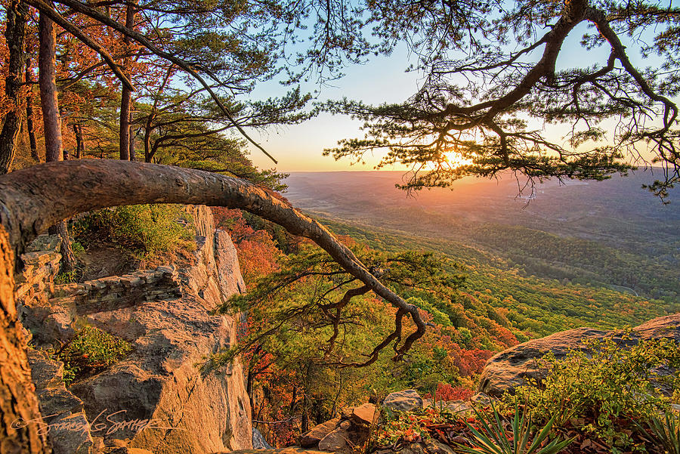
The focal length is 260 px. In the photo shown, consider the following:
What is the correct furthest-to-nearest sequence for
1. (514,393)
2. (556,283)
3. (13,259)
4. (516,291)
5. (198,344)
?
(556,283)
(516,291)
(198,344)
(514,393)
(13,259)

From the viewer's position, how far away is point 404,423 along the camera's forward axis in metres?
2.82

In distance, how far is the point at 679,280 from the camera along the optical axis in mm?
68812

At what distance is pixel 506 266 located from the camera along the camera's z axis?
72750mm

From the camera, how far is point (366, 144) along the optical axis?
16.2ft

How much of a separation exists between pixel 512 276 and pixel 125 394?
73609mm

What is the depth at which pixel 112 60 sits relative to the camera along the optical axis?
2336 millimetres

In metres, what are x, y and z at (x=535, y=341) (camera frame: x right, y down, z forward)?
(3.61, 2.11, 4.82)

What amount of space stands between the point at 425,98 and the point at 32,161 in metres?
12.5

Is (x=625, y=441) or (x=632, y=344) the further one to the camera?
(x=632, y=344)

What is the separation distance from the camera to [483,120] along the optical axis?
169 inches

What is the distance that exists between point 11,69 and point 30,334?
4.30 m

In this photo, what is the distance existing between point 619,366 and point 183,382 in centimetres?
520

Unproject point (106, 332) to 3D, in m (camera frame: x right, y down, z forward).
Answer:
(-3.65, 1.64, 4.07)

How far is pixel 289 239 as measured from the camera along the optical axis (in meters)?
25.3

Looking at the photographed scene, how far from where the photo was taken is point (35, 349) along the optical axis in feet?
11.1

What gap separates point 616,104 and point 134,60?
981 cm

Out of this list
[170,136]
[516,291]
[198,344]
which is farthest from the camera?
[516,291]

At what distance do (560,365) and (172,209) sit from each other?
932 cm

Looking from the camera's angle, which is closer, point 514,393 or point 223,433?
point 514,393

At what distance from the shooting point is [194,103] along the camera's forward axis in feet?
25.0

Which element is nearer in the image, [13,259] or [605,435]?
[13,259]

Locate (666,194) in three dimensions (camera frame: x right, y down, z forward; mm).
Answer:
(5098, -508, 4074)
